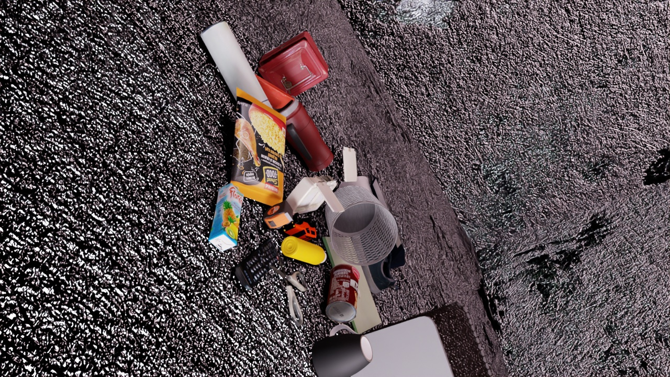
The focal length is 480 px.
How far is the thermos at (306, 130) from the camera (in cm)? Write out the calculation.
Opposite edges: (284, 106), (324, 168)
Physical size across the line of sight ≈ 19.0 cm
Size in the image = sqrt((324 - 284)^2 + (168 - 106)^2) = 74 px
Depth = focal length * physical size / size in the image = 480 * 19.0 / 74 = 123.2 cm
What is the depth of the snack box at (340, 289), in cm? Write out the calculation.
Opposite edges: (345, 264), (339, 323)
Physical size across the line of sight ≈ 13.5 cm
Size in the image = sqrt((345 - 339)^2 + (323 - 264)^2) = 59 px
Depth = focal length * physical size / size in the image = 480 * 13.5 / 59 = 109.8 cm
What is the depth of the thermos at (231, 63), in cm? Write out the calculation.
Opposite edges: (222, 21), (268, 106)
Physical size across the line of sight ≈ 21.5 cm
Size in the image = sqrt((268 - 222)^2 + (106 - 21)^2) = 97 px
Depth = focal length * physical size / size in the image = 480 * 21.5 / 97 = 106.4 cm
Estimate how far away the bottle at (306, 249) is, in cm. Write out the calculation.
Opposite edges: (281, 243), (326, 259)
Physical size across the line of sight ≈ 10.3 cm
Size in the image = sqrt((326 - 281)^2 + (259 - 243)^2) = 48 px
Depth = focal length * physical size / size in the image = 480 * 10.3 / 48 = 103.0 cm
